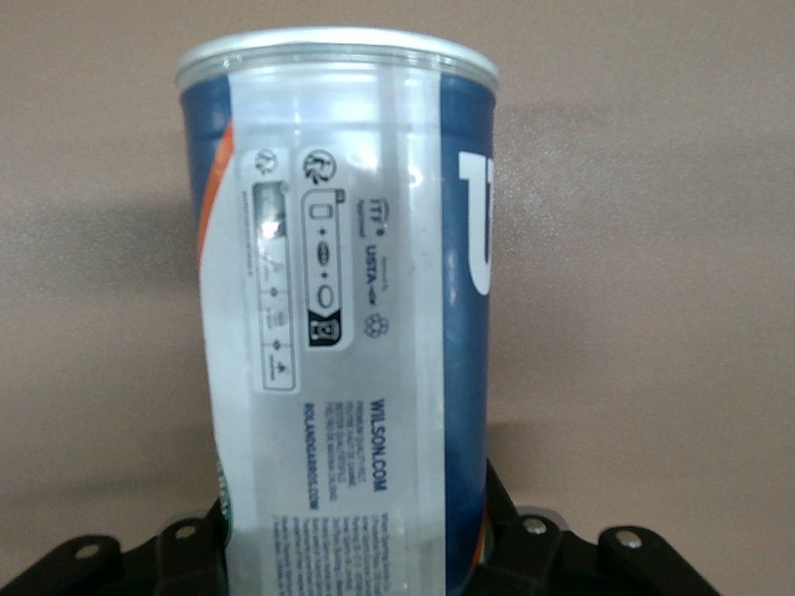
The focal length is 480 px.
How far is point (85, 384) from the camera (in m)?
0.170
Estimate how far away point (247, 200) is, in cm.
8.8
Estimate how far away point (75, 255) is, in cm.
16.2
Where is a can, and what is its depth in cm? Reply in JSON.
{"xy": [340, 164], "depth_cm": 8.6}
